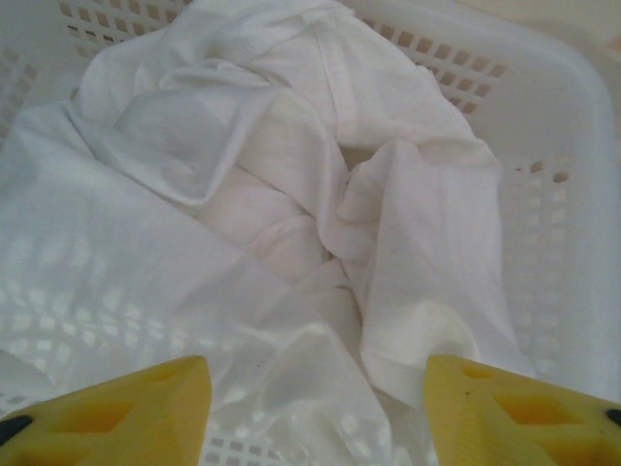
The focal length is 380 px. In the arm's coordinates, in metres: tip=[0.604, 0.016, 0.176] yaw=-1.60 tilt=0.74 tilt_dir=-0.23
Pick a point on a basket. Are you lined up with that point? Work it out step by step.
Basket: pixel (572, 146)
Spot straight below the gripper: (293, 362)
Offset right in the picture ≈ 0.137 m
Offset up in the picture ≈ 0.097 m
Picture right, in the arm's axes = (cos(yaw), sin(yaw)) = (cos(-1.60), sin(-1.60)) = (-0.029, -1.000)
Picture up, in the arm's axes = (-sin(yaw), cos(yaw)) = (1.000, -0.029)
Move = offset right × picture right + offset up × picture up = 0.137 × (-0.029, -1.000) + 0.097 × (1.000, -0.029) = (0.093, -0.140) m
New position = tip + move = (0.604, 0.016) + (0.093, -0.140) = (0.697, -0.124) m
Length of the move = √(0.093² + (-0.140)²) = 0.168 m
Lined up (within 0.02 m)? 0.168 ≥ 0.02, so no
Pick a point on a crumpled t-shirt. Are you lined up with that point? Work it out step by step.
Crumpled t-shirt: pixel (291, 223)
Spot straight below the gripper: (293, 362)
Offset right in the picture ≈ 0.003 m
Offset up in the picture ≈ 0.065 m
Picture right, in the arm's axes = (cos(yaw), sin(yaw)) = (cos(-1.60), sin(-1.60)) = (-0.029, -1.000)
Picture up, in the arm's axes = (-sin(yaw), cos(yaw)) = (1.000, -0.029)
Move = offset right × picture right + offset up × picture up = 0.003 × (-0.029, -1.000) + 0.065 × (1.000, -0.029) = (0.065, -0.005) m
New position = tip + move = (0.604, 0.016) + (0.065, -0.005) = (0.669, 0.011) m
Length of the move = √(0.065² + (-0.005)²) = 0.065 m
Lined up (within 0.02 m)? 0.065 ≥ 0.02, so no
